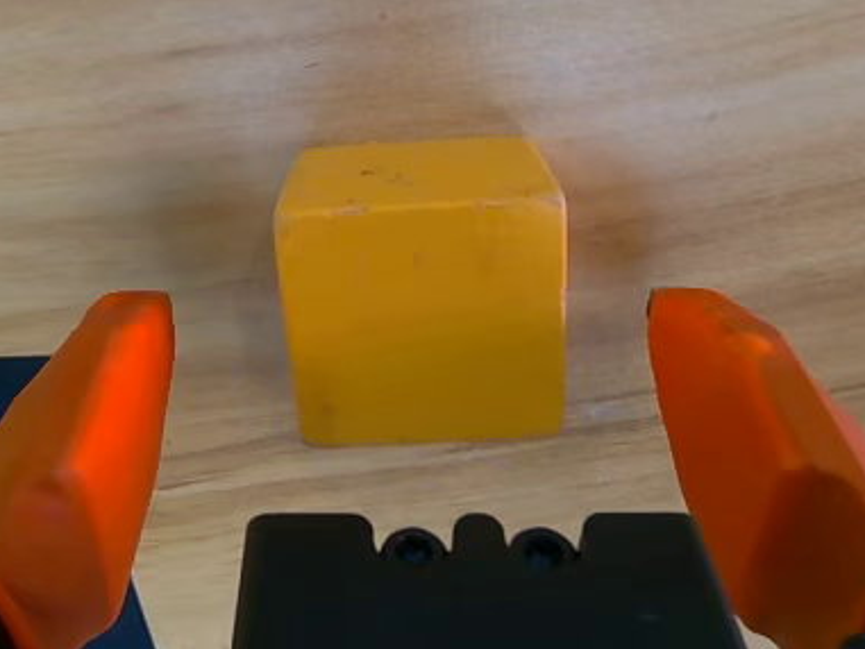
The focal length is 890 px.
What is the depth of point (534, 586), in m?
0.07
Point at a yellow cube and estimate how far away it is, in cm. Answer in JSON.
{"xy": [418, 250], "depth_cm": 12.3}
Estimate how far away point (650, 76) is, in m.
0.15
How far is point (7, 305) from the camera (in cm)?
17.1
